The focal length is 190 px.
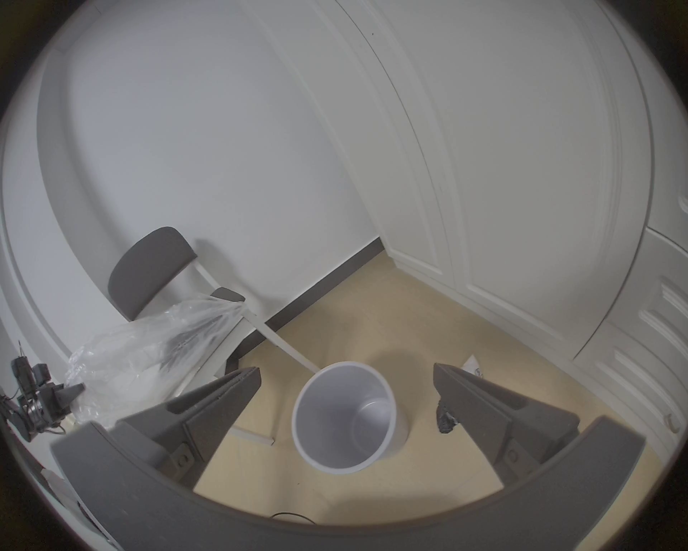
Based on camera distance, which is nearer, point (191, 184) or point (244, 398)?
point (244, 398)

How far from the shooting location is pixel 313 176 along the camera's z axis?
0.805 meters

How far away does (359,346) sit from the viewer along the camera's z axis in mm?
692

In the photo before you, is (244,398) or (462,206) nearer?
(244,398)

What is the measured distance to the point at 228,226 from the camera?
740mm

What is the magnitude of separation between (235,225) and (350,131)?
61.7 cm

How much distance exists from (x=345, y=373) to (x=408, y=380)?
23.6 cm

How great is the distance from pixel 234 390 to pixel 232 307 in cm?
45.1

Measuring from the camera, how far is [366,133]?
427mm

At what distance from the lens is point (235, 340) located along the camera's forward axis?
44.9cm

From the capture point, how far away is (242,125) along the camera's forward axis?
1.954 ft

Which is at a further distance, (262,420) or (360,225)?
(360,225)

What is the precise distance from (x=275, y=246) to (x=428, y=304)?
0.725m

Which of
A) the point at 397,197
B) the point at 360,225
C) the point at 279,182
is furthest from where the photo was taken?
the point at 360,225

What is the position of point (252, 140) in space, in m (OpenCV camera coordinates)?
(-0.395, -0.581, 0.640)

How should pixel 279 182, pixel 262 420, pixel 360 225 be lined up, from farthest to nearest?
1. pixel 360 225
2. pixel 279 182
3. pixel 262 420

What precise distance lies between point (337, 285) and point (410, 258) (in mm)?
484

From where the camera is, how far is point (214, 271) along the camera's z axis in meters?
0.779

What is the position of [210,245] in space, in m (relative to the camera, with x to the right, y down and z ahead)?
(-0.612, -0.135, 0.733)

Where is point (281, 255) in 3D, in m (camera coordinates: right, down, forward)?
(-0.306, -0.097, 0.887)

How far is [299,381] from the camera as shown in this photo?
27.16 inches

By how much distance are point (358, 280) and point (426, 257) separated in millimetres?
467

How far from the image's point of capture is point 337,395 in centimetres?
43.3
